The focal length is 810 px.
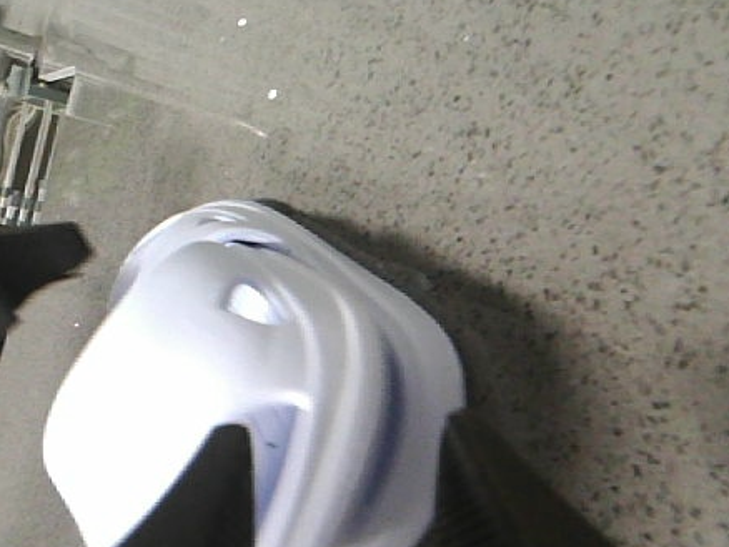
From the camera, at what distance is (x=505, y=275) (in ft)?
0.785

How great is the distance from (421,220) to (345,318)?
0.306 feet

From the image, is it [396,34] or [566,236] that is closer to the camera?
[566,236]

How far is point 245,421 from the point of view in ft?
0.600

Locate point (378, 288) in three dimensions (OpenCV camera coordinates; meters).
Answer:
(0.004, 0.004, 0.227)

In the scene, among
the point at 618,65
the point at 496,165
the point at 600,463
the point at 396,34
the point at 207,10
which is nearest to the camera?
the point at 600,463

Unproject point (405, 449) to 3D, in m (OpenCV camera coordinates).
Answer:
(0.010, 0.045, 0.210)

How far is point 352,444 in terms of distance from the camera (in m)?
0.170

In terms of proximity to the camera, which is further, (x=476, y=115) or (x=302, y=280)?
(x=476, y=115)

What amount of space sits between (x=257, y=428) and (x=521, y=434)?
0.077 m

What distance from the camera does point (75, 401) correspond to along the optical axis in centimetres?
22.7

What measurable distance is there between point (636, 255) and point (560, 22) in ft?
0.268

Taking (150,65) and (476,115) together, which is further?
(150,65)

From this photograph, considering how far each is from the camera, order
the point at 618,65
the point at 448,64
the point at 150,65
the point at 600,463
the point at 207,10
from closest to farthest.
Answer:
1. the point at 600,463
2. the point at 618,65
3. the point at 448,64
4. the point at 207,10
5. the point at 150,65

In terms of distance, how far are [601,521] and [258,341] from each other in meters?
0.091

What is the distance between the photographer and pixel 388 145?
0.307 metres

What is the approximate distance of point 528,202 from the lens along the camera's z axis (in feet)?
0.781

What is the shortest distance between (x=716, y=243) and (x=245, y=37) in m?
0.334

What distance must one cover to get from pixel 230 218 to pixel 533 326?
127mm

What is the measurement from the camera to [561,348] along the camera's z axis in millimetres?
216

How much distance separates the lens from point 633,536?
0.187m

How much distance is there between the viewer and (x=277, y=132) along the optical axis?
39.4cm

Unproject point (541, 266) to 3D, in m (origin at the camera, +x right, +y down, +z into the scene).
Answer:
(0.049, -0.002, 0.228)
